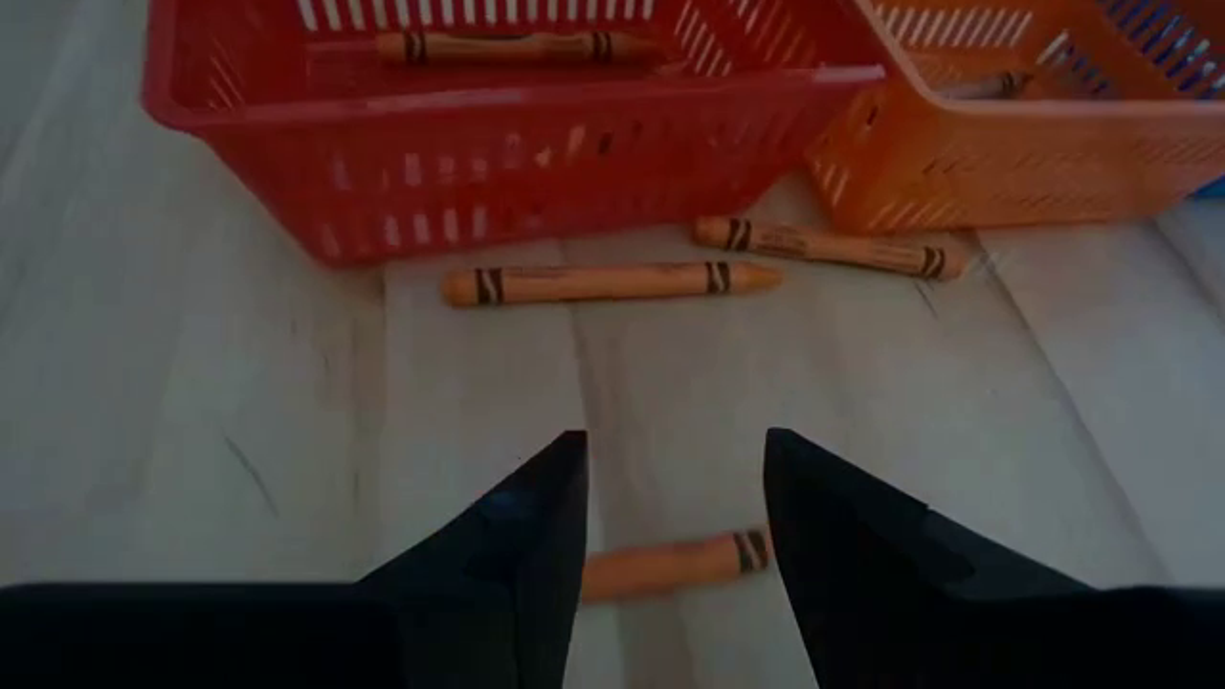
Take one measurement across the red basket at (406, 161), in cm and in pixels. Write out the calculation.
Physical size ≈ 13.4 cm
Opposite edges: (190, 133), (818, 133)
Size in the image = 818 − 190 = 628 px
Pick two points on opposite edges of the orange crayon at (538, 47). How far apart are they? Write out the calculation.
Physical size ≈ 9.3 cm
Opposite edges: (378, 49), (659, 47)
Size in the image = √((659 − 378)² + (49 − 47)²) = 281 px
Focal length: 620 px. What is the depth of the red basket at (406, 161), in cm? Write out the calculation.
Distance from the camera = focal length × physical size / size in the image = 620 × 13.4 / 628 = 13.2 cm
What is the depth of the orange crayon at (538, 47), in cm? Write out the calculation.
Distance from the camera = focal length × physical size / size in the image = 620 × 9.3 / 281 = 20.5 cm
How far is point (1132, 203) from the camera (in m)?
0.20
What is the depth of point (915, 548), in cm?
6.4
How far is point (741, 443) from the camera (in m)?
0.15
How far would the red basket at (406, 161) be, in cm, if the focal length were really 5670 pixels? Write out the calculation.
Distance from the camera = focal length × physical size / size in the image = 5670 × 13.4 / 628 = 121.0 cm
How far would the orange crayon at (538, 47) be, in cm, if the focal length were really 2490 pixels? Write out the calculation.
Distance from the camera = focal length × physical size / size in the image = 2490 × 9.3 / 281 = 82.4 cm
